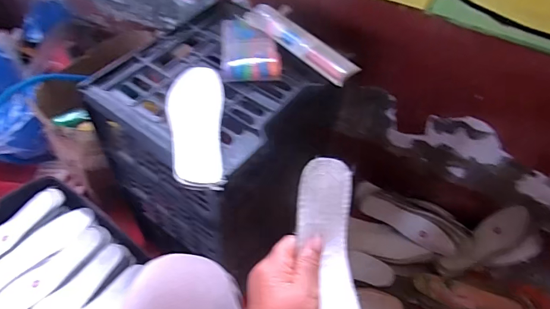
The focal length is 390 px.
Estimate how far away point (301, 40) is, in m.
0.603
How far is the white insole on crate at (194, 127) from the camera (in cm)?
51.4
